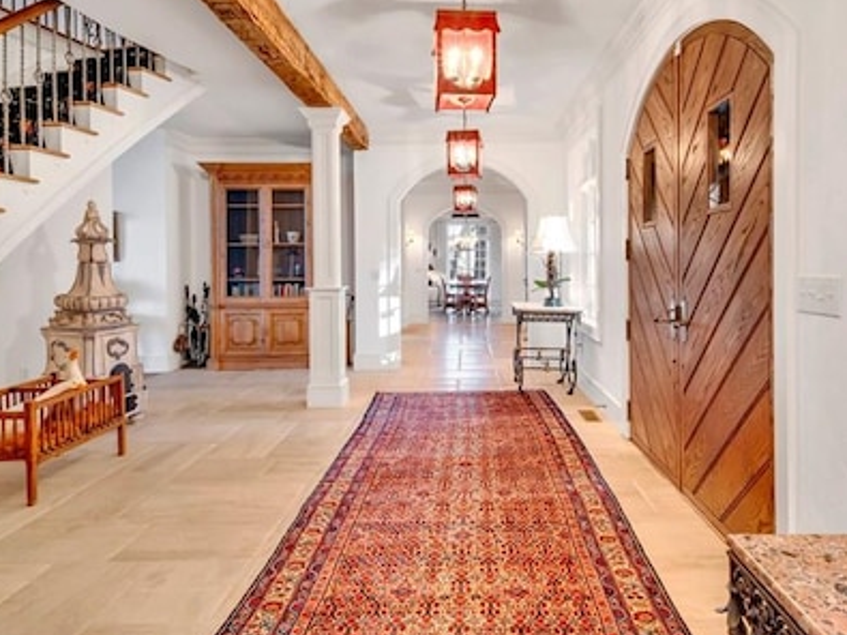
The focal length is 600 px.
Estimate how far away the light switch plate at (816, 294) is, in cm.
197.4
